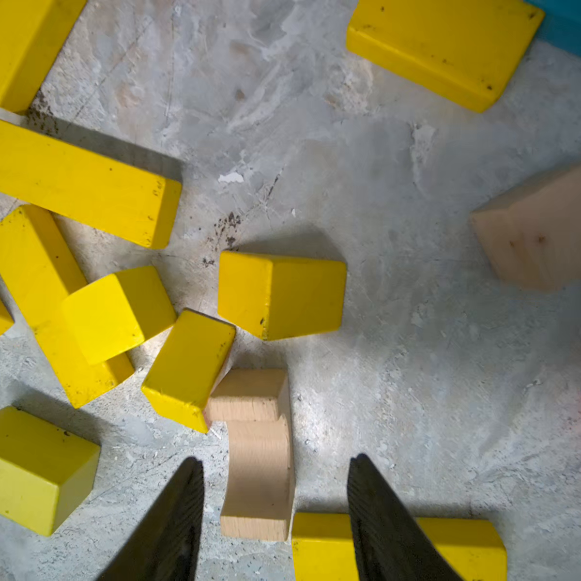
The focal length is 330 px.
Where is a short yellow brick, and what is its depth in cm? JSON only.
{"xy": [180, 380], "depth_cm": 14.2}
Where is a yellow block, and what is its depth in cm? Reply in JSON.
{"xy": [113, 196], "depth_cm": 14.2}
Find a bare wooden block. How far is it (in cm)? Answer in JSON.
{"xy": [555, 228], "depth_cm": 10.5}
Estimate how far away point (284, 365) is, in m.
0.15
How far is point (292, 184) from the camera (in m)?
0.14
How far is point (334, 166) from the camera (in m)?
0.14
